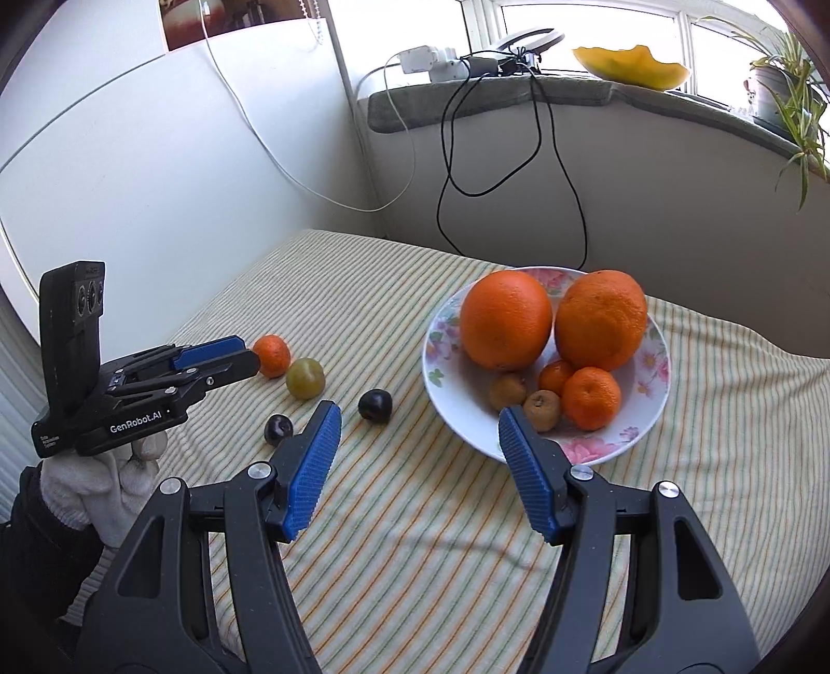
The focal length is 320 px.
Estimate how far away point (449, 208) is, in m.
0.55
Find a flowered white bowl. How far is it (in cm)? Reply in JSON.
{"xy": [456, 384], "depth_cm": 21.0}
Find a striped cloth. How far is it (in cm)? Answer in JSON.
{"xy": [419, 567], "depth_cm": 14.3}
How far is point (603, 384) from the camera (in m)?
0.16
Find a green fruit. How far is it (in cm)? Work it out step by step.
Position in the image: (304, 377)
Edge pixels: (305, 357), (305, 399)
Apparent size = 399 - 357 = 42 px
True size ≈ 3.4 cm
Depth = focal length * true size / apparent size = 320 * 3.4 / 42 = 25.9 cm
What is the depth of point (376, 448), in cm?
21.0
